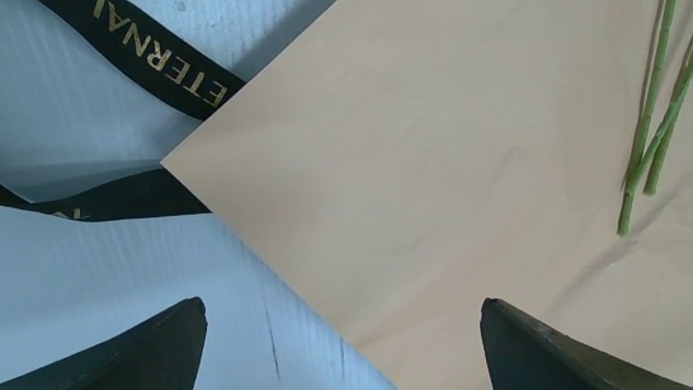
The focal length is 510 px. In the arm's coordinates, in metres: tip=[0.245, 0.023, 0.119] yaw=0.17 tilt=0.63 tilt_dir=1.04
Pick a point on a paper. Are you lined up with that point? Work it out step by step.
Paper: pixel (422, 163)
Going straight down, the gripper lands at: (253, 211)
Gap right in the image ≈ 0.089 m
Gap up in the image ≈ 0.012 m
Image right, in the arm's axes = (cos(yaw), sin(yaw)) = (cos(0.17), sin(0.17)) = (0.986, 0.169)
Image up, in the arm's axes = (-sin(yaw), cos(yaw)) = (-0.169, 0.986)
Move = gap right × image right + gap up × image up = 0.089 × (0.986, 0.169) + 0.012 × (-0.169, 0.986) = (0.086, 0.027) m
New position = tip + move = (0.245, 0.023) + (0.086, 0.027) = (0.331, 0.050) m
Distance to move = √(0.086² + 0.027²) = 0.090 m
Lined up (within 0.02 m)? 0.090 ≥ 0.02, so no
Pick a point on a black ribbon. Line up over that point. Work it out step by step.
Black ribbon: pixel (168, 66)
Going straight down, the gripper lands at: (253, 211)
Gap right in the image ≈ -0.028 m
Gap up in the image ≈ 0.062 m
Image right, in the arm's axes = (cos(yaw), sin(yaw)) = (cos(0.17), sin(0.17)) = (0.986, 0.169)
Image up, in the arm's axes = (-sin(yaw), cos(yaw)) = (-0.169, 0.986)
Move = gap right × image right + gap up × image up = -0.028 × (0.986, 0.169) + 0.062 × (-0.169, 0.986) = (-0.038, 0.056) m
New position = tip + move = (0.245, 0.023) + (-0.038, 0.056) = (0.207, 0.079) m
Distance to move = √((-0.038)² + 0.056²) = 0.068 m
Already lined up (within 0.02 m)? 0.068 ≥ 0.02, so no
